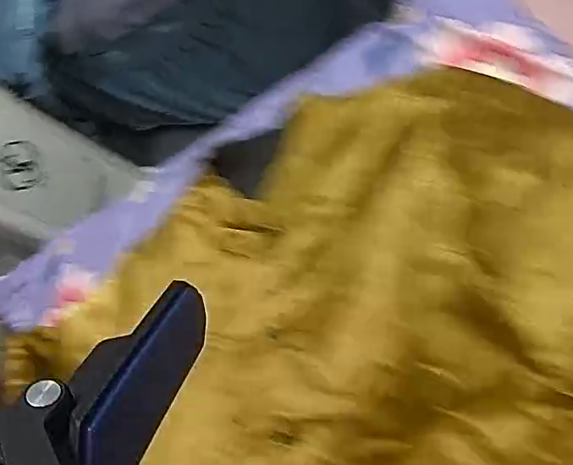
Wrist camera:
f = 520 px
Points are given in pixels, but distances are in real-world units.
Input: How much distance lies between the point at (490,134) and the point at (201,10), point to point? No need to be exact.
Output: approximately 31 inches
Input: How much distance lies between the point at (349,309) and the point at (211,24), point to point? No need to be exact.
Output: approximately 32 inches
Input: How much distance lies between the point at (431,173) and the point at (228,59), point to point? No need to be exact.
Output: approximately 35 inches
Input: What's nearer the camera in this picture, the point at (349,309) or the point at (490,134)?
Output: the point at (490,134)
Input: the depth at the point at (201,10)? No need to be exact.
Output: approximately 38 inches
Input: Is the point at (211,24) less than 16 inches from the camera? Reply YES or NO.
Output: NO
